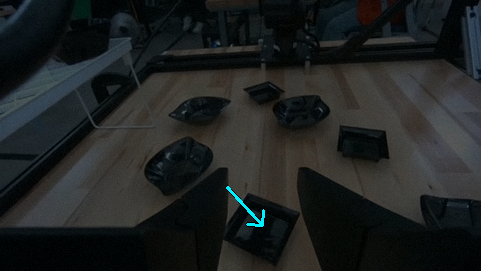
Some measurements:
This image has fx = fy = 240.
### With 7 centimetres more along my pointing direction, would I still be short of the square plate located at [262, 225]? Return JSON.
{"answer": true}

